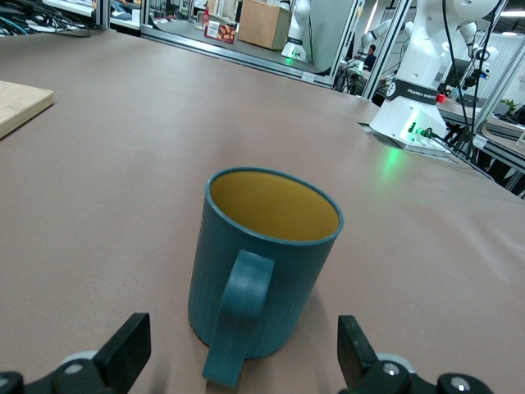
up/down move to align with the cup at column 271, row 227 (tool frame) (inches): 1.5 up
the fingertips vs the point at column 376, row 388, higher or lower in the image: higher
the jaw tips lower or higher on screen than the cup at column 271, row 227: lower
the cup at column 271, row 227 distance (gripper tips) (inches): 2.8
